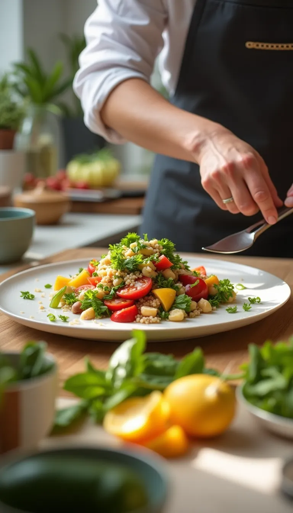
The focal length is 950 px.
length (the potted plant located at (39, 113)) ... 0.4 metres.
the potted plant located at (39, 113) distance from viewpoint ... 2.7 metres.
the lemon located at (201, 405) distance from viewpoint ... 0.9 metres.
